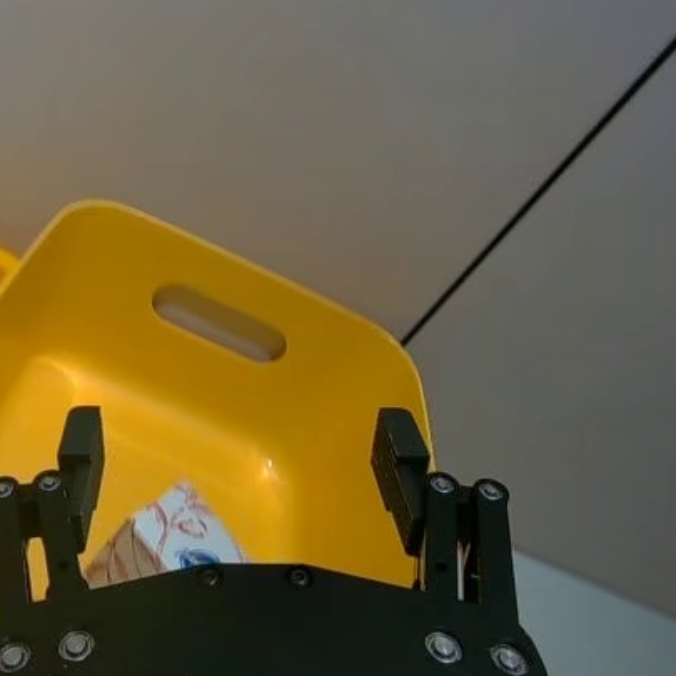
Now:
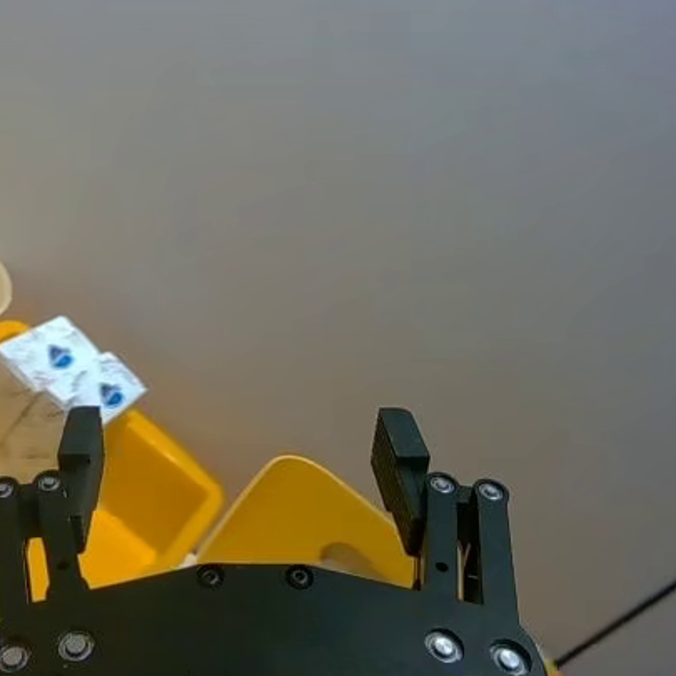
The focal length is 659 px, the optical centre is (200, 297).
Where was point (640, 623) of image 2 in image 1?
[471, 282]
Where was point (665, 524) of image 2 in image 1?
[486, 174]
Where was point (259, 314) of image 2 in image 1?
out of view
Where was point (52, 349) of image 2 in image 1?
out of view
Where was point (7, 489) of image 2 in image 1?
on the gripper
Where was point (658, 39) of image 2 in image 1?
out of view
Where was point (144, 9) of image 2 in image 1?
out of view
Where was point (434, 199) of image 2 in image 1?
out of view
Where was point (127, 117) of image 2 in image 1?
out of view
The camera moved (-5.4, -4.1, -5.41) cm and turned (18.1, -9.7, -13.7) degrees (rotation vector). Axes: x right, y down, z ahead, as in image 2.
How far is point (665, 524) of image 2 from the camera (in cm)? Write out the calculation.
In image 1: (486, 174)
Lens distortion: too large to triangulate
Estimated depth: about 32.2 cm
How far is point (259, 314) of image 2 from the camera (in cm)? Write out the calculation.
In image 1: out of view, so can't triangulate
Estimated depth: about 38.4 cm
